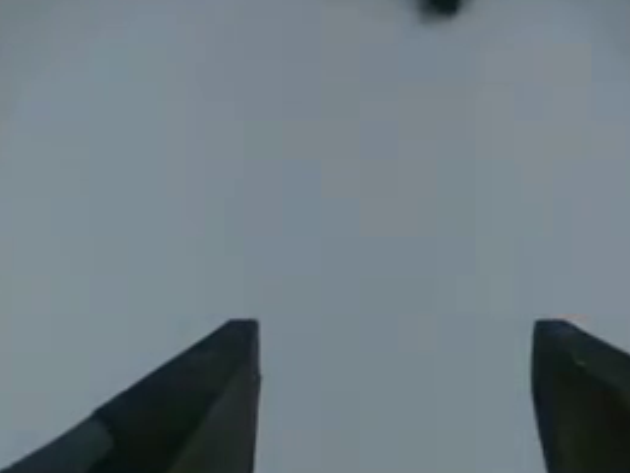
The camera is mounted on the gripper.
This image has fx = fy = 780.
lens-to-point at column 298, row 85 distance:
0.23 m
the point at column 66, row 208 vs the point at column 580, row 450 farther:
the point at column 66, row 208
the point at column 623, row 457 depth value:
0.08 m
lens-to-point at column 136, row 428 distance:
0.07 m
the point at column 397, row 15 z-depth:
0.22 m
